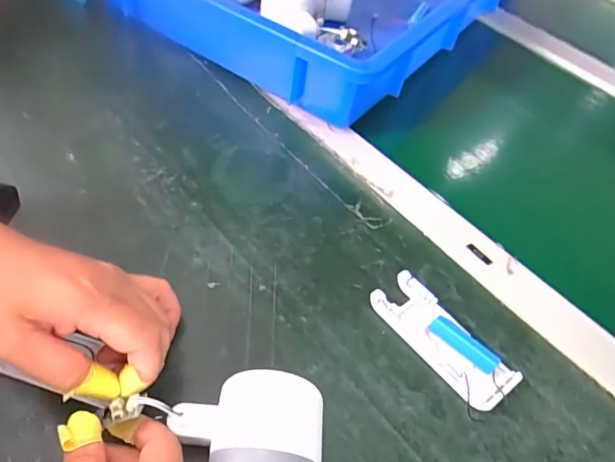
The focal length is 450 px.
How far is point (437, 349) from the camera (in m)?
0.308
